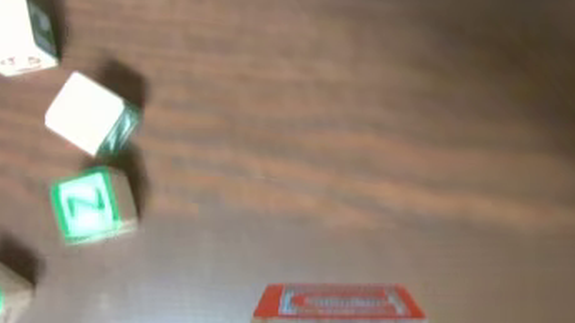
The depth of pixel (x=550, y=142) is 30.3 cm.
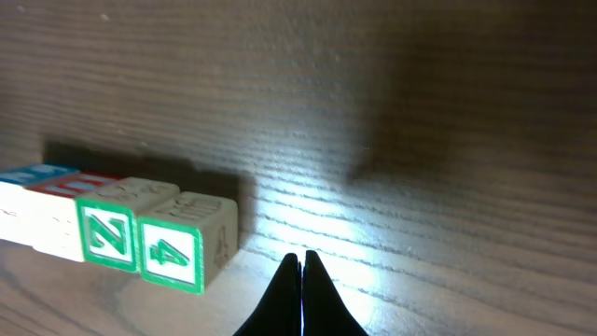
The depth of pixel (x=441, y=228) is 11.7 cm.
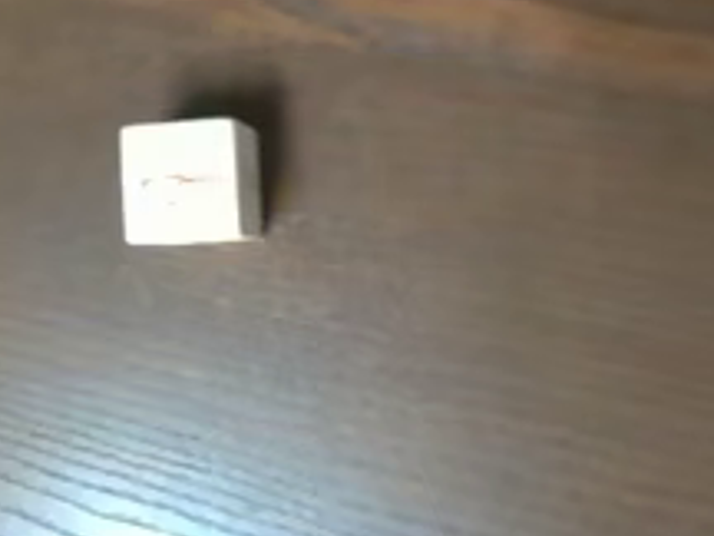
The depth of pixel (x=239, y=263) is 29.6 cm.
